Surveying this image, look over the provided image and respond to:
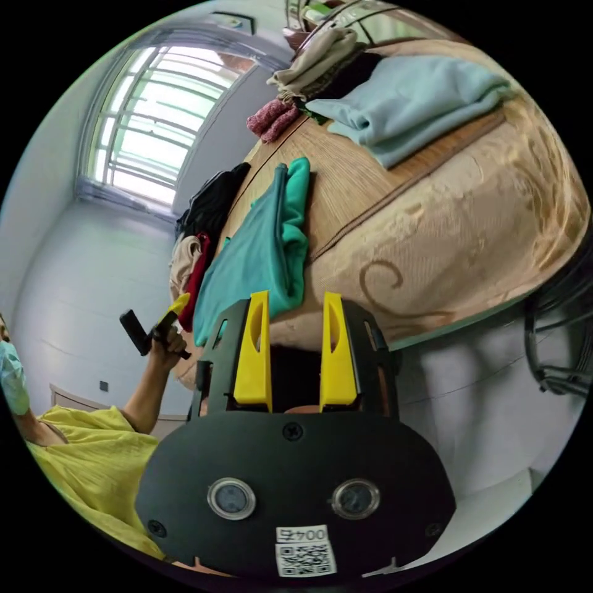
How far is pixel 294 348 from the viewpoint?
318 mm

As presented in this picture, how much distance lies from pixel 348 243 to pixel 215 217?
1.068 metres

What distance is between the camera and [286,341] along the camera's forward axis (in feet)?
1.024

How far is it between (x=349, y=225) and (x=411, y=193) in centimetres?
9.1

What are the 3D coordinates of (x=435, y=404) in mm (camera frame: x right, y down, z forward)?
(554, 423, 470)

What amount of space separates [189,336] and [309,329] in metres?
1.127

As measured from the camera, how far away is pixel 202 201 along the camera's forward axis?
983 millimetres

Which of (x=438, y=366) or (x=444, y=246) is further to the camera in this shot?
(x=438, y=366)

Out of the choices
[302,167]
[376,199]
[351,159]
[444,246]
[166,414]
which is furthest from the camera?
[166,414]

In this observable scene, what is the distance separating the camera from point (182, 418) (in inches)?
64.93

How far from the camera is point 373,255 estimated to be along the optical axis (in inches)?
7.24

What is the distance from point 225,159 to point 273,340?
2.798 meters

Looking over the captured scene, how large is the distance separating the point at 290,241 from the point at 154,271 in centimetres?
303.7

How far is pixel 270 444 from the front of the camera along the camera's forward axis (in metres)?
0.041

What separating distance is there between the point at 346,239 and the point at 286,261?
0.093 m

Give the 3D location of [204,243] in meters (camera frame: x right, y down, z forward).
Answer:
(-0.588, -0.348, 0.959)

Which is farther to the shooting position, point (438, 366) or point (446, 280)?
point (438, 366)

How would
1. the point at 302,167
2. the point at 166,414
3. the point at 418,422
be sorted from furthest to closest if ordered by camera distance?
the point at 166,414 > the point at 418,422 > the point at 302,167

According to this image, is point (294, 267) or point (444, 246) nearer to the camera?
point (444, 246)

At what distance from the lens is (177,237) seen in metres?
1.124

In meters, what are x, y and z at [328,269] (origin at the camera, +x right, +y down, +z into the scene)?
(0.043, -0.040, 0.228)

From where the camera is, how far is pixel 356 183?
0.223 m

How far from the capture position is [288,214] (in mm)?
285
